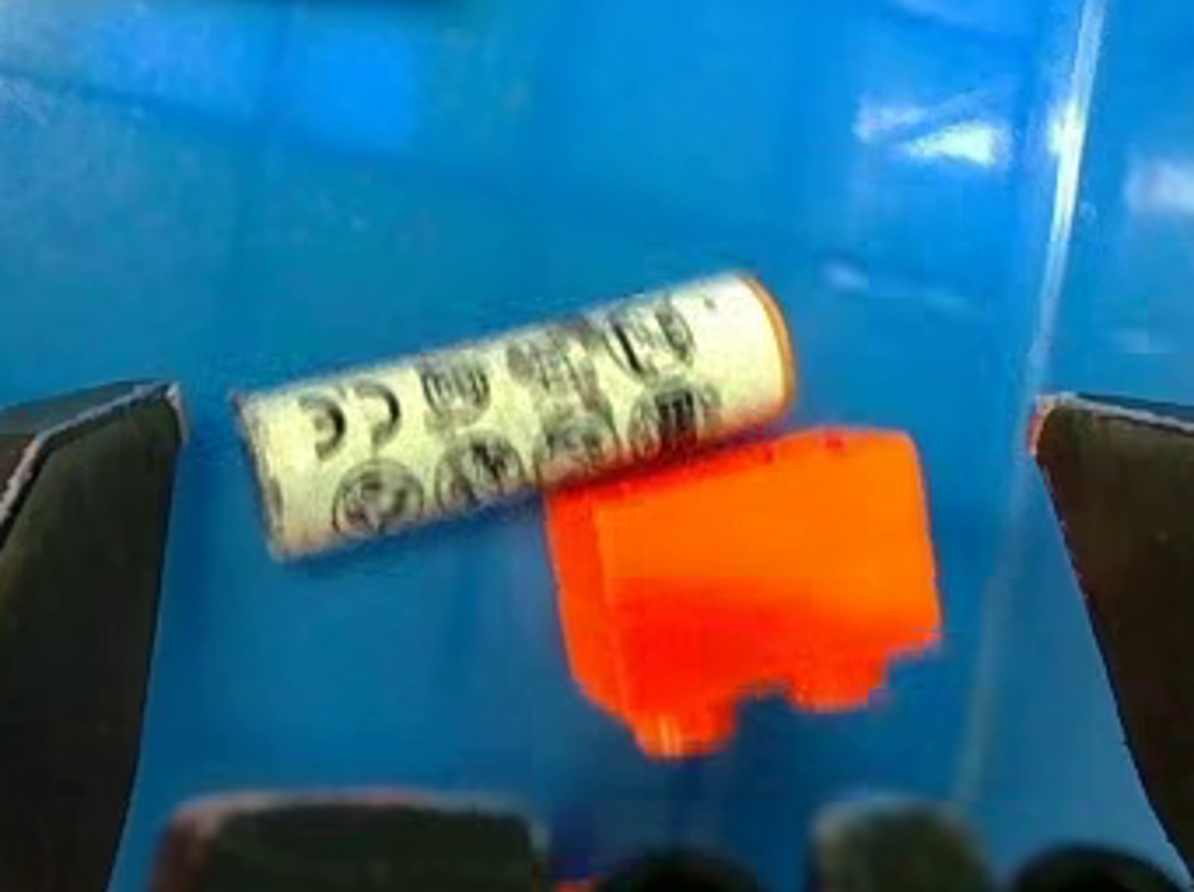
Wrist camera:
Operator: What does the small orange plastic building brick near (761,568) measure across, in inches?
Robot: 0.8 in
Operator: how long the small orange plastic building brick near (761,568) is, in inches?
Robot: 1.3 in
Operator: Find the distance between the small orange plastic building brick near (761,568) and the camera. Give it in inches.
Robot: 4.5 in
